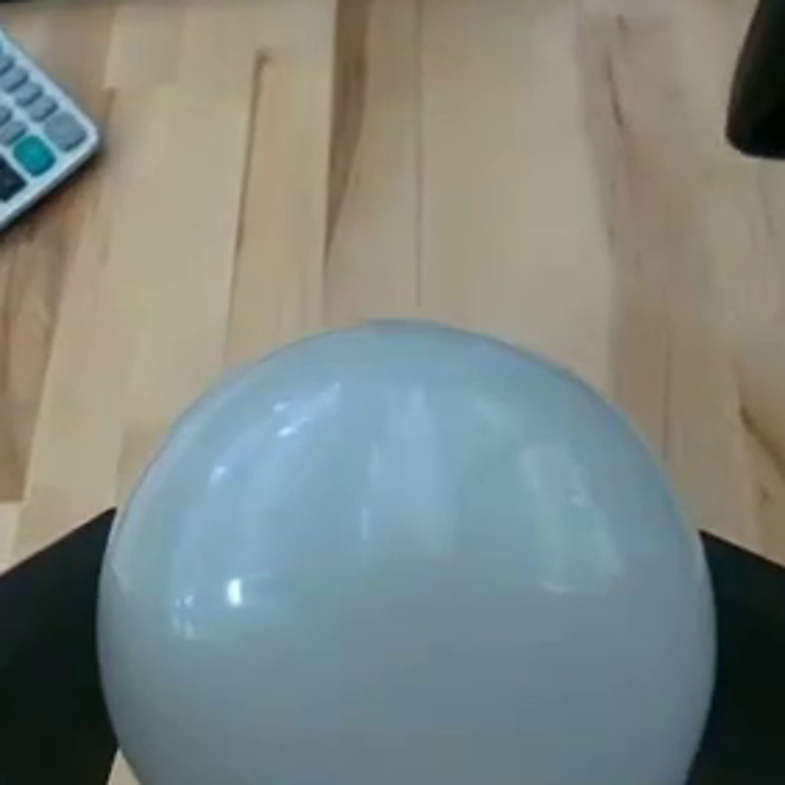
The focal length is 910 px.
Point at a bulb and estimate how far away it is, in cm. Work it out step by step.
Pixel: (410, 616)
Edges: (101, 604), (711, 604)
Apparent size = 711 − 101 = 610 px
Real size ≈ 5.6 cm
Depth = focal length × real size ÷ apparent size = 910 × 5.6 ÷ 610 = 8.4 cm
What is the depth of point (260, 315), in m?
0.449
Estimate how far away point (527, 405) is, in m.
0.085
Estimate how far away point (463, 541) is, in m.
0.078
